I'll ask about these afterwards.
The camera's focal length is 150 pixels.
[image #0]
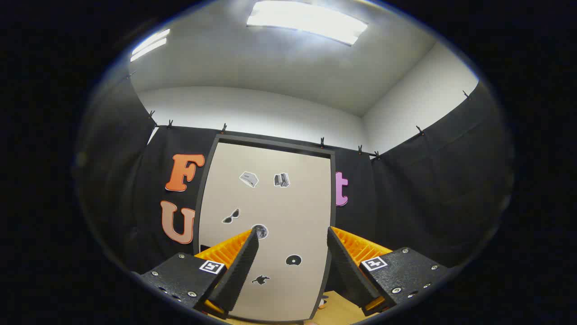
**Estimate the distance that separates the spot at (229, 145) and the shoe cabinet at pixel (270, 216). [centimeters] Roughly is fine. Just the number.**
27

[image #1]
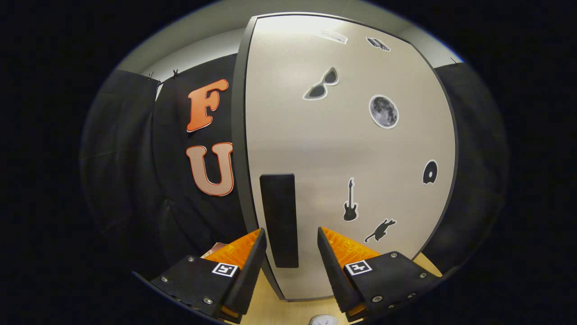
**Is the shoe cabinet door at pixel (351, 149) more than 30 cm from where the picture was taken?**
no

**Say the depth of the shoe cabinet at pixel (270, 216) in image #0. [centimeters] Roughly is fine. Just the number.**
36

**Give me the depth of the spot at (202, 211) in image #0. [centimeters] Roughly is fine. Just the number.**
33

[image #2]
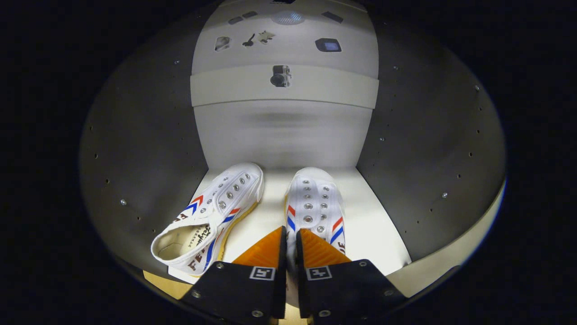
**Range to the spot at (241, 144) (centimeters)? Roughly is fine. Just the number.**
26

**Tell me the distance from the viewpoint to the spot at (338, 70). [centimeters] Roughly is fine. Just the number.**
19

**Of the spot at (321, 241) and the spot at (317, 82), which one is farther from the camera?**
spot at (317, 82)

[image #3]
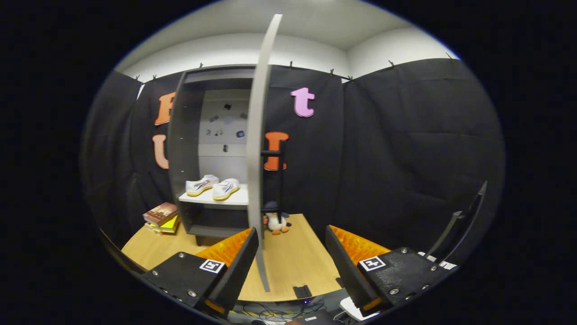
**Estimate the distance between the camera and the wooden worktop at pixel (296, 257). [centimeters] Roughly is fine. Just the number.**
54

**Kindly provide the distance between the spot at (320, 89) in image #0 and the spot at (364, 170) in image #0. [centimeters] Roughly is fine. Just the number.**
130

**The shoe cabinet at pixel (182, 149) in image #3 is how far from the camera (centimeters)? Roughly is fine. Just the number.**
51

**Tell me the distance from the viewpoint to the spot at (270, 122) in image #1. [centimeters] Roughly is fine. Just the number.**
16

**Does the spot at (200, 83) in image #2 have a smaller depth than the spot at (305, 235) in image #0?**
yes

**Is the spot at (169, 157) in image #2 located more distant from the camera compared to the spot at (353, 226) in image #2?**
no

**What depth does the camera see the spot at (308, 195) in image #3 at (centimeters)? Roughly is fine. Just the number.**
113

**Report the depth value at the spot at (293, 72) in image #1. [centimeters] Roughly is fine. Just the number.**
14

